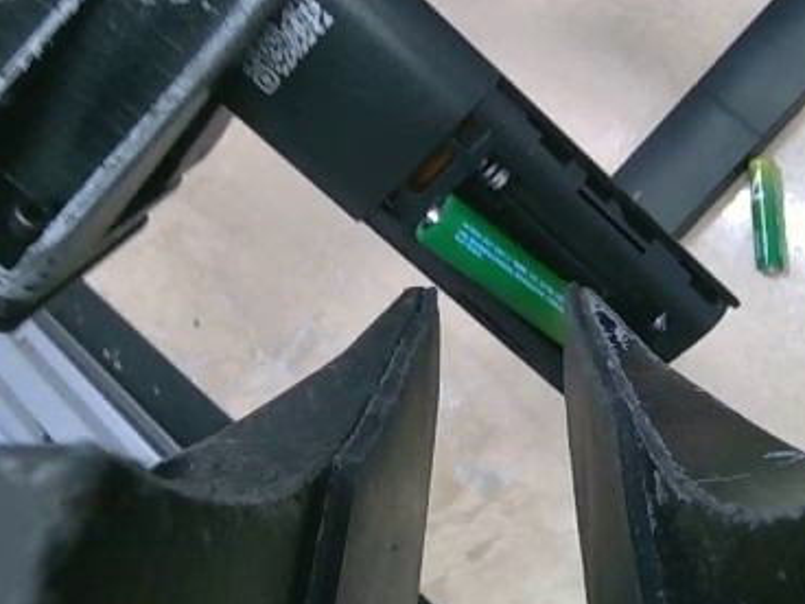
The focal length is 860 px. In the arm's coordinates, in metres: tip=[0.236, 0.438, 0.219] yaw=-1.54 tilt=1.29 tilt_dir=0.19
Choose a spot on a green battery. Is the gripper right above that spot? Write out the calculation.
Green battery: pixel (451, 233)
Where the gripper would land: (516, 315)
Offset right in the image ≈ -0.005 m
Offset up in the image ≈ 0.012 m
Image right, in the arm's axes = (cos(yaw), sin(yaw)) = (cos(-1.54), sin(-1.54)) = (0.031, -1.000)
Image up, in the arm's axes = (-sin(yaw), cos(yaw)) = (1.000, 0.031)
Move = offset right × image right + offset up × image up = -0.005 × (0.031, -1.000) + 0.012 × (1.000, 0.031) = (0.012, 0.005) m
New position = tip + move = (0.236, 0.438) + (0.012, 0.005) = (0.248, 0.443) m
Distance to move = √(0.012² + 0.005²) = 0.013 m
Lined up (within 0.02 m)? 0.013 < 0.02, so yes
